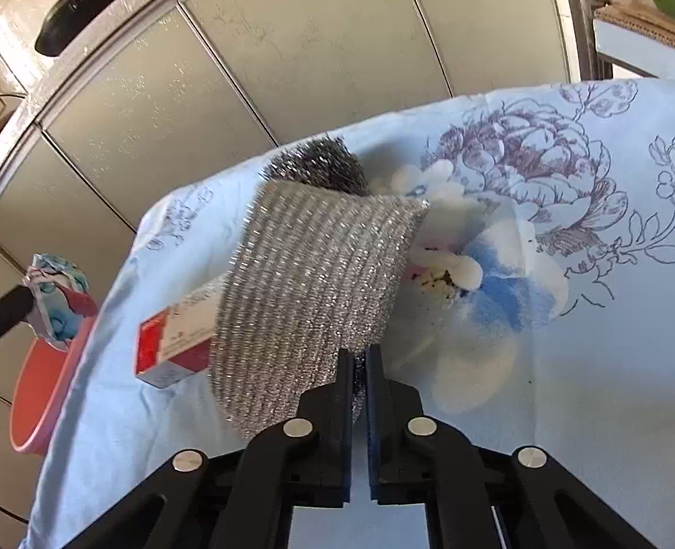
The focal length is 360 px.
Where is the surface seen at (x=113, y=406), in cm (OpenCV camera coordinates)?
(-17.0, 9.9, 21.7)

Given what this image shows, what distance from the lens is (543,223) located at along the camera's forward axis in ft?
0.483

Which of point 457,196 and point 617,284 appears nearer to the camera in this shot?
point 617,284

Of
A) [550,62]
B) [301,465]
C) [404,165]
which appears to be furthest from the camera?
[550,62]

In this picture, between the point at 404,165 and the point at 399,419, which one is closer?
the point at 399,419

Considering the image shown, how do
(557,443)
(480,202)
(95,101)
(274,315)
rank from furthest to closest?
(95,101), (480,202), (274,315), (557,443)

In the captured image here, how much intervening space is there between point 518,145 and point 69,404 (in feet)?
1.304

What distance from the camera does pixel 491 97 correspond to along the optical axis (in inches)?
7.91

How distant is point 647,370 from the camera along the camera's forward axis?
89 millimetres

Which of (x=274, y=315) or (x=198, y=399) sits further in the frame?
(x=198, y=399)

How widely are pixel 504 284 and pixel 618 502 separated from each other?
0.338 feet

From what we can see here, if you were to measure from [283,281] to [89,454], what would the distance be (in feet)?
0.727

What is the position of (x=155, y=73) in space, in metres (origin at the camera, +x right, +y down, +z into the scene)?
(-0.357, -0.381, 0.539)

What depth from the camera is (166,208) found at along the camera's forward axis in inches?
13.08

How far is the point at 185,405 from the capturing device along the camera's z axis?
0.608 feet

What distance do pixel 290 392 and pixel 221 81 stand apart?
2.134 feet

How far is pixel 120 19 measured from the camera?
43.2 cm

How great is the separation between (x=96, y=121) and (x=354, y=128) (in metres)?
0.630

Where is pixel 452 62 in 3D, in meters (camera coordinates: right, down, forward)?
(0.249, -0.469, 0.656)

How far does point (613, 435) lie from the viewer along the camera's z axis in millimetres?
85

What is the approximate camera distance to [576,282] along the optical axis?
124mm

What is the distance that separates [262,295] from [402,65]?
686mm

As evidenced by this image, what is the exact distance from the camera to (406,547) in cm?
9.8
